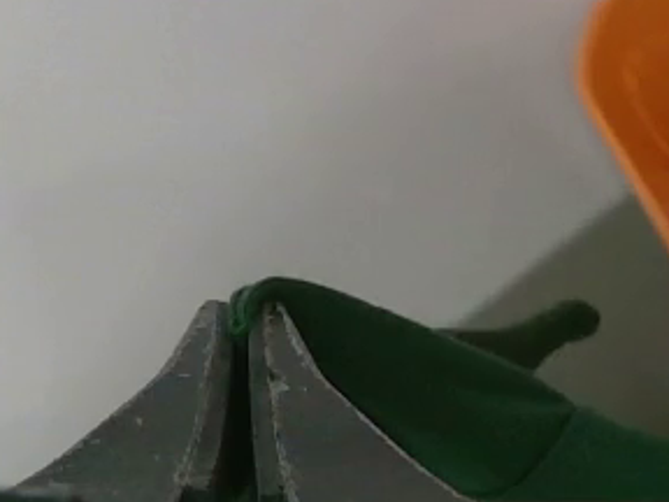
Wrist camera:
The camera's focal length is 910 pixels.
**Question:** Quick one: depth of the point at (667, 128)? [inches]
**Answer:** 21.5

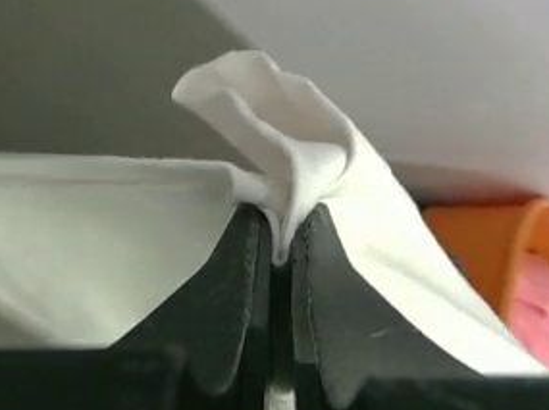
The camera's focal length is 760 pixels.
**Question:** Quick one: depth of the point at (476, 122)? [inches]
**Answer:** 27.5

